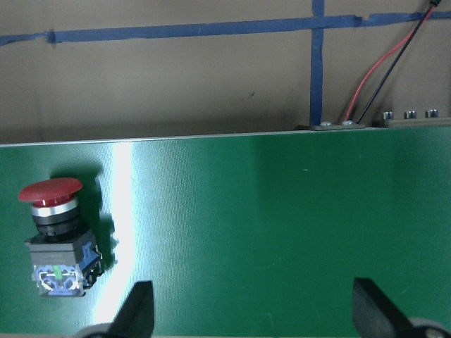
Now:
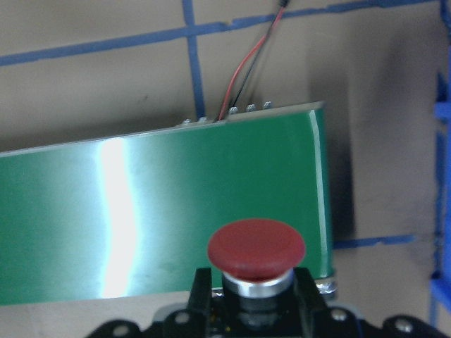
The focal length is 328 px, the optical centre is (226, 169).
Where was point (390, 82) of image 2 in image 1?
out of view
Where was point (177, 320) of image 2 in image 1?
on the gripper
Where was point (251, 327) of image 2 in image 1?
moved
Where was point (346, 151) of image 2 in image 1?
out of view
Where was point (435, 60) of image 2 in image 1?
out of view
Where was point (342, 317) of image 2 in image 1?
on the gripper
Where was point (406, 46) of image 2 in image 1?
out of view
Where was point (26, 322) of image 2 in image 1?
out of view
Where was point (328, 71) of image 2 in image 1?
out of view
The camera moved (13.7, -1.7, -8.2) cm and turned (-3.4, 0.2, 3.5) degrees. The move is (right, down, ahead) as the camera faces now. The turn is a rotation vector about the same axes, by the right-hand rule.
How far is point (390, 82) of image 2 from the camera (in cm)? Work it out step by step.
In image 1: out of view, so can't triangulate
Depth ≈ 33.6 cm
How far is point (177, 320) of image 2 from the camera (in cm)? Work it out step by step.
In image 1: it moves with the camera, so can't triangulate
Depth ≈ 11.0 cm
